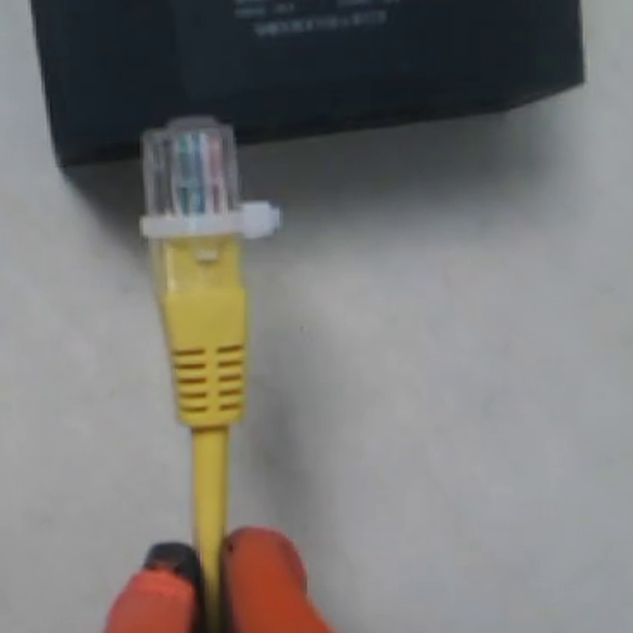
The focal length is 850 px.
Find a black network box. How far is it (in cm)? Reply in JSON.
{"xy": [276, 68], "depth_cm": 12.2}
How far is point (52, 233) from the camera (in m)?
0.14
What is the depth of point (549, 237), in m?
0.16
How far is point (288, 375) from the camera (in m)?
0.15
